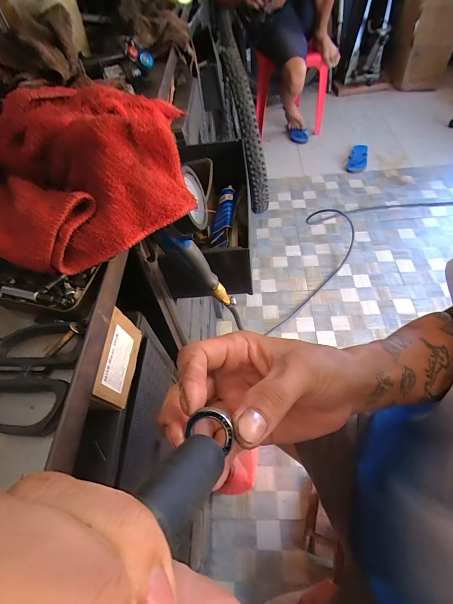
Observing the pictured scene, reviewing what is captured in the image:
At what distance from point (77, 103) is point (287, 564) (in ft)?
3.661

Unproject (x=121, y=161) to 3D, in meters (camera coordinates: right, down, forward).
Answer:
(-0.078, -0.104, 0.221)

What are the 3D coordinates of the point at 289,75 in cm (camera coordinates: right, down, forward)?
(28.7, -103.9, 137.1)

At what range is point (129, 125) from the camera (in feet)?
0.735

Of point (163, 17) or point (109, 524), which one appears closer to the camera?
point (109, 524)

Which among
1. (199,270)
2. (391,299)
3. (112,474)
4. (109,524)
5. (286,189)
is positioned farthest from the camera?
(286,189)

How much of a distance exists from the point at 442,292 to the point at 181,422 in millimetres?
1449

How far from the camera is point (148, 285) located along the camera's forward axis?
17.44 inches

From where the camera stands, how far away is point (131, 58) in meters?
0.476

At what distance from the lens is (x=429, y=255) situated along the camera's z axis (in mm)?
1366

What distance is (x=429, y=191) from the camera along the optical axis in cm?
162.2

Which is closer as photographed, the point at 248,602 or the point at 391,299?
the point at 248,602

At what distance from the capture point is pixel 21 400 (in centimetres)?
21.7

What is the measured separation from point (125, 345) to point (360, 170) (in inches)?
73.03

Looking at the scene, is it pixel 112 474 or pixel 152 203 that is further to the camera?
pixel 112 474

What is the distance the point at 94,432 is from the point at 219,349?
0.187 meters

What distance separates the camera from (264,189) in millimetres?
1244

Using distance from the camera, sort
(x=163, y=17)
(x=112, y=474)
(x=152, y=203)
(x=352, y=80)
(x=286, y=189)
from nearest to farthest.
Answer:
(x=152, y=203) < (x=112, y=474) < (x=163, y=17) < (x=286, y=189) < (x=352, y=80)

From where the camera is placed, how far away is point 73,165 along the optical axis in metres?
0.242

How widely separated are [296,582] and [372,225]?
1463mm

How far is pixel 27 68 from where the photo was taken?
404mm

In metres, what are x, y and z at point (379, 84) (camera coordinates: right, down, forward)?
(1.094, -1.562, 2.144)

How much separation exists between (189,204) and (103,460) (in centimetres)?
25.5
